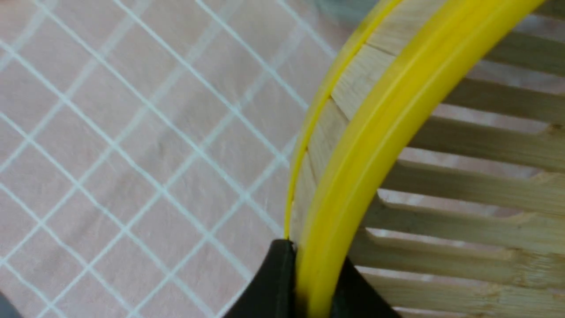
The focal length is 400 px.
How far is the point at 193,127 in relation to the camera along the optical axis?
12.64 inches

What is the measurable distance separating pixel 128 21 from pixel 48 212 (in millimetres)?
165

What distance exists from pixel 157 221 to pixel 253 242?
0.079 meters

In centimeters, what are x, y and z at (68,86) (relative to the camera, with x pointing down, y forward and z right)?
(-6.3, 31.8, -17.6)

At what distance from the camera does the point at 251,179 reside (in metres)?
0.320

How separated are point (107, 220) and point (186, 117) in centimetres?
10.4

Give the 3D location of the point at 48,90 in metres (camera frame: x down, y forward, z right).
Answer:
(-0.060, 0.318, -0.191)

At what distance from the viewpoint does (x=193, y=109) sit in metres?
0.320

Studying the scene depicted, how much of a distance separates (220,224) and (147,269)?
6.9cm

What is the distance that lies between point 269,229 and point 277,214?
13 mm

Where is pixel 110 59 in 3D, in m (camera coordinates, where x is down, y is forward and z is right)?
(-0.084, 0.316, -0.142)

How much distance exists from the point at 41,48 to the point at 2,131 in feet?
0.242

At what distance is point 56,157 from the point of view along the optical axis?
0.322 metres

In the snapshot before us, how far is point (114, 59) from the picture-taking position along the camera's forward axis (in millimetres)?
317

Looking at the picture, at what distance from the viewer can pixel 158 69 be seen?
31.8 centimetres

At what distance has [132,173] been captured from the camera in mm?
323

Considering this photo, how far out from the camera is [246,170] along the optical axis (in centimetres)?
32.0

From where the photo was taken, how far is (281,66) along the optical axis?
305 mm
